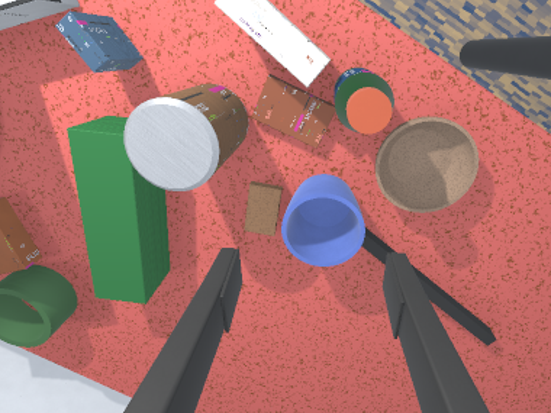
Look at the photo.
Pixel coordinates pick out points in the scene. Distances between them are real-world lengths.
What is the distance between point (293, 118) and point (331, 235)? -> ~5.3 inches
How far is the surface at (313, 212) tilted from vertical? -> ~90°
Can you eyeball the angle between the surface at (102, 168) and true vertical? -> ~90°
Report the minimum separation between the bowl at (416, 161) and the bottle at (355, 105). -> ~1.0 inches
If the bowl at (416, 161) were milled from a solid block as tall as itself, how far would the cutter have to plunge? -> ~1.0 inches
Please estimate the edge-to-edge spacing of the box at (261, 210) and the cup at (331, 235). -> ~0.5 inches
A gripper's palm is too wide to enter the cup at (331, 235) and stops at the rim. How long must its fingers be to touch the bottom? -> ~2.5 inches
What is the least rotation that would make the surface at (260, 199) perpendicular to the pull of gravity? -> ~0°
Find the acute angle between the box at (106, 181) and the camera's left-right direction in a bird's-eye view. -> ~87°
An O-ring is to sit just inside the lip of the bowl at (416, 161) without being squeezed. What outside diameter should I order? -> ~3.5 inches
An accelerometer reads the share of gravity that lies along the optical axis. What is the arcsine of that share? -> ~63°
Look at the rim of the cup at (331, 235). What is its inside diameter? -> ~2.8 inches
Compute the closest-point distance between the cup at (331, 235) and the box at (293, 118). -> ~1.2 inches
